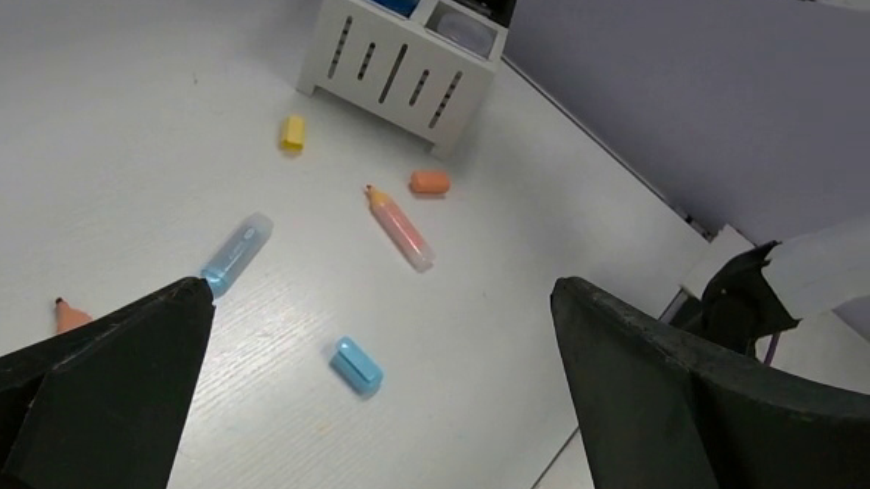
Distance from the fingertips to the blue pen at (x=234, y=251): 35.3 cm.
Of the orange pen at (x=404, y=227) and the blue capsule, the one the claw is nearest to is the blue capsule.
